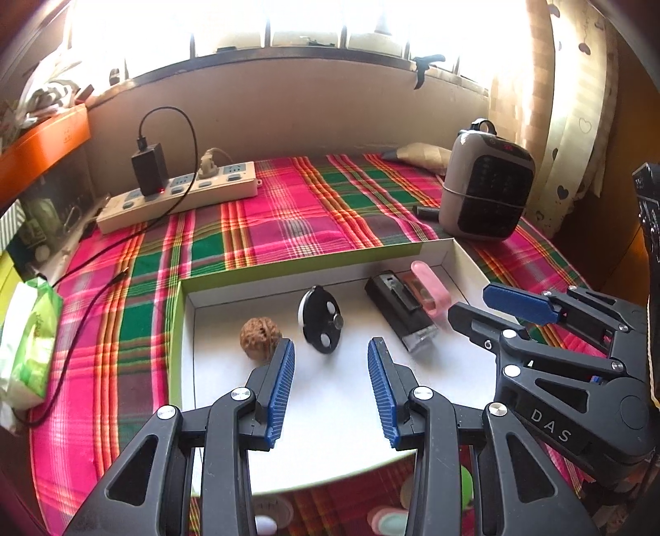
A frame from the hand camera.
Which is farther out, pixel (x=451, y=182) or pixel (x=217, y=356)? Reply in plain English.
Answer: Of pixel (x=451, y=182) and pixel (x=217, y=356), the one farther from the camera is pixel (x=451, y=182).
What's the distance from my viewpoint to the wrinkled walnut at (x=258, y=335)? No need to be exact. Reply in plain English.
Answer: The estimated depth of the wrinkled walnut at (x=258, y=335) from the camera is 15 cm.
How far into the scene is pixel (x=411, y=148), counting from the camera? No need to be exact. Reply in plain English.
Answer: The depth of pixel (x=411, y=148) is 42 cm.
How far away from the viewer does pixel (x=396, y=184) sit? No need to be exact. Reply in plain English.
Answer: The estimated depth of pixel (x=396, y=184) from the camera is 37 cm.
